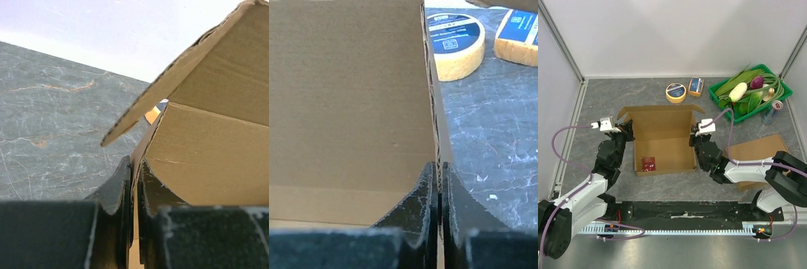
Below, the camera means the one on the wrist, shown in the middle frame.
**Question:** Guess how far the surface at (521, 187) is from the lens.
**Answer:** 31.2 cm

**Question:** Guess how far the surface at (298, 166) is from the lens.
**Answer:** 25.0 cm

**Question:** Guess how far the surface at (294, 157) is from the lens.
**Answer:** 24.1 cm

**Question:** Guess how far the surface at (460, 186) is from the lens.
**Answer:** 11.5 cm

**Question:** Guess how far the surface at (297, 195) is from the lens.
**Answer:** 28.8 cm

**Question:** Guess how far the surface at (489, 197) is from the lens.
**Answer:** 31.3 cm

